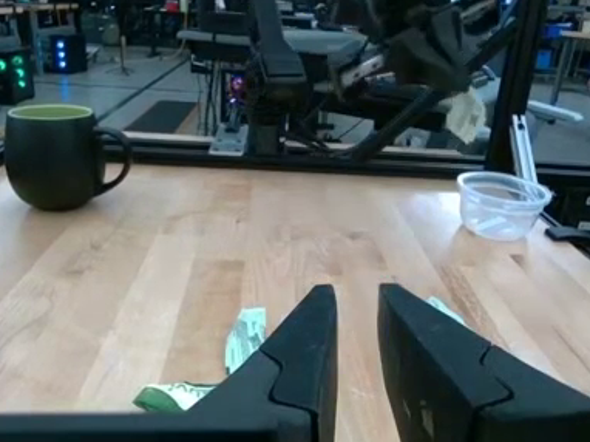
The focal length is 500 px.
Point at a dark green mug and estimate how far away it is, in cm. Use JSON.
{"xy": [53, 144], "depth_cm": 51.8}
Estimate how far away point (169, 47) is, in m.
4.734
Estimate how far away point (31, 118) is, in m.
0.511
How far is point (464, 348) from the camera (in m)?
0.074
